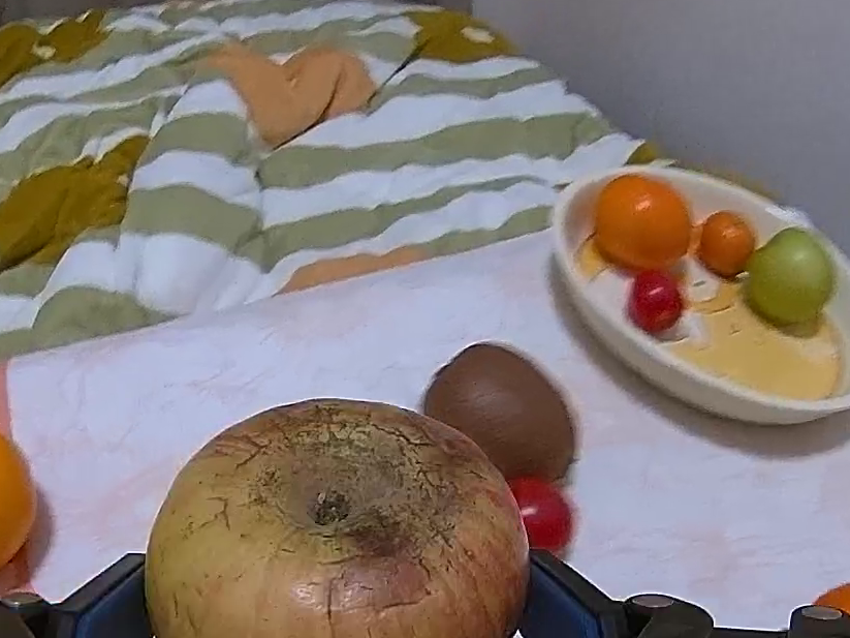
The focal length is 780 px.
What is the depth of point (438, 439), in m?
0.14
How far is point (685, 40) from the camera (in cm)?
93.5
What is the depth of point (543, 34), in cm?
120.5
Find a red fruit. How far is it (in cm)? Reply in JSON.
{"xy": [548, 521], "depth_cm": 26.4}
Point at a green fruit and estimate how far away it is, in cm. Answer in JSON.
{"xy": [790, 270], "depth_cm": 35.5}
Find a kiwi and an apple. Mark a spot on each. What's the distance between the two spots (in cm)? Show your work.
Kiwi: at (492, 391), depth ≈ 28.4 cm
Apple: at (337, 564), depth ≈ 11.6 cm
Gap in the image plane ≈ 6.3 cm
Depth gap = 28.4 - 11.6 = 16.8 cm
Straight-line distance = sqrt(gap in the image plane^2 + depth gap^2) = sqrt(6.3^2 + 16.8^2) = 17.9 cm
